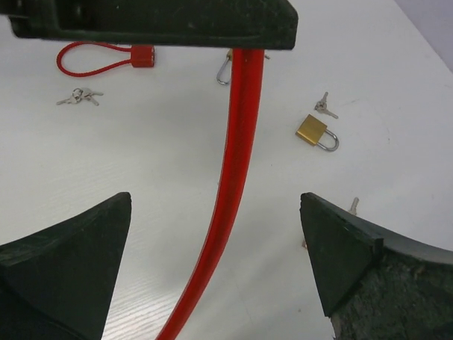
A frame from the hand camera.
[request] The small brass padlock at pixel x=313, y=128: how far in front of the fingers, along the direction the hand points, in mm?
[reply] 213 mm
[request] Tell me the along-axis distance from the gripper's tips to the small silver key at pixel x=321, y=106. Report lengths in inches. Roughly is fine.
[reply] 10 in
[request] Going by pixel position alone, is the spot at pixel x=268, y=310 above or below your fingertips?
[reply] below
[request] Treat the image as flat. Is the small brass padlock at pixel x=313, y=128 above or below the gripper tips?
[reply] above
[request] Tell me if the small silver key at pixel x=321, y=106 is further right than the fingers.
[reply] yes
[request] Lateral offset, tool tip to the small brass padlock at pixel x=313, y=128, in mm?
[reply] right 132 mm
